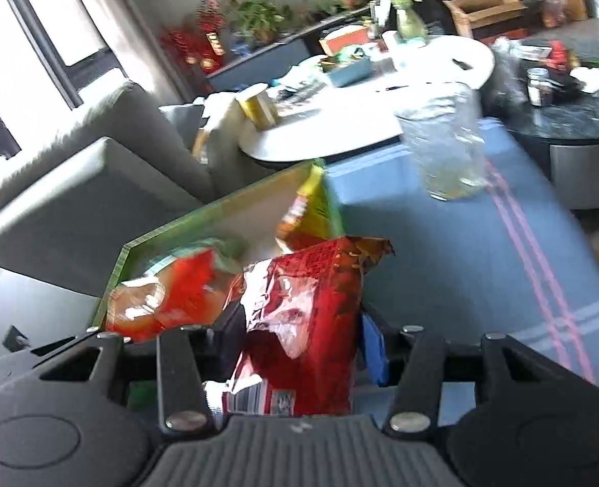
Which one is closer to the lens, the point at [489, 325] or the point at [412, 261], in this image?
the point at [489, 325]
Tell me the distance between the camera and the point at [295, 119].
0.982 m
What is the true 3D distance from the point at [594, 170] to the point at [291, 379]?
0.822 m
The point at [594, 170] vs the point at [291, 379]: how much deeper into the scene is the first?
0.498 m
